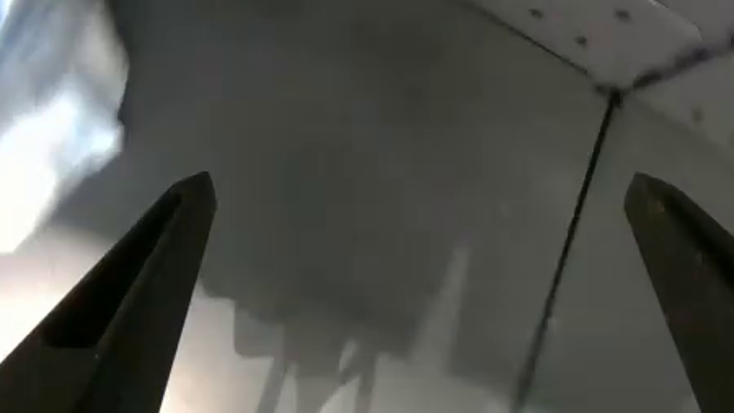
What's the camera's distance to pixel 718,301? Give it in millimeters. approximately 89mm
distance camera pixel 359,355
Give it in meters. approximately 0.197m
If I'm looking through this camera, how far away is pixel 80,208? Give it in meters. approximately 0.179m
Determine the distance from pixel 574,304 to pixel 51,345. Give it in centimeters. approximately 19.7cm
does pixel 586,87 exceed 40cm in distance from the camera no
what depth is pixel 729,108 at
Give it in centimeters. approximately 21.3cm
